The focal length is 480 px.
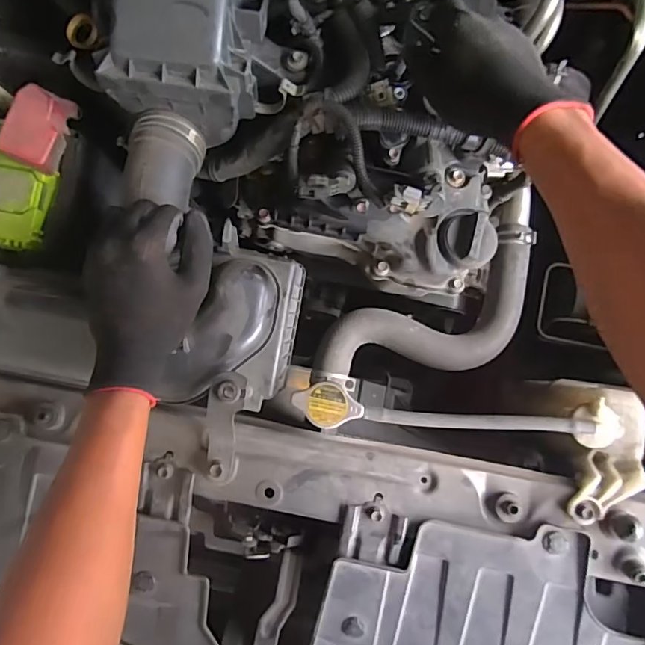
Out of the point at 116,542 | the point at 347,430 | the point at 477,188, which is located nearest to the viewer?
the point at 116,542

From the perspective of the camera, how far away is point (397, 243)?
1.613ft

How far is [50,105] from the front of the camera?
1.440 feet

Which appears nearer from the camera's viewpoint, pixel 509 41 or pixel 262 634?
pixel 509 41

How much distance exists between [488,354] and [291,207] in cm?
27.1

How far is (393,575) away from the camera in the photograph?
0.446 metres

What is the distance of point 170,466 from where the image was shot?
0.445 meters

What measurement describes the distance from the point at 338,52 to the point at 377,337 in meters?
0.294

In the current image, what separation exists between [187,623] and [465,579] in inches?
10.38

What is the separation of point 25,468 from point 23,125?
0.327 m

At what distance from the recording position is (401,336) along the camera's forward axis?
0.537m

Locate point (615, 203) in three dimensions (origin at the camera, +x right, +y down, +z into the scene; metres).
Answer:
(0.184, -0.076, 0.319)

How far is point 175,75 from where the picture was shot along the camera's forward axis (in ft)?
1.335

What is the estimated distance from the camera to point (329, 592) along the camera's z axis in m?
0.445

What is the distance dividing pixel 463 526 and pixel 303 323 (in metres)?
0.485

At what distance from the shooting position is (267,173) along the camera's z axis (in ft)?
1.658

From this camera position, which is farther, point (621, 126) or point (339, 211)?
point (621, 126)

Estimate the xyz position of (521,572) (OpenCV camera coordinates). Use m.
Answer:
(0.172, 0.220, 0.437)

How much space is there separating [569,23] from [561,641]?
823mm

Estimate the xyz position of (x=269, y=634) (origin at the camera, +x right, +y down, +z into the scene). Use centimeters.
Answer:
(-5.1, 28.7, 43.9)

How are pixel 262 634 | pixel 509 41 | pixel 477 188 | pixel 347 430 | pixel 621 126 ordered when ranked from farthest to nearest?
pixel 621 126 > pixel 347 430 > pixel 477 188 > pixel 262 634 > pixel 509 41

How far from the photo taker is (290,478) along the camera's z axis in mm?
448

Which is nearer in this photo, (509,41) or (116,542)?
(116,542)
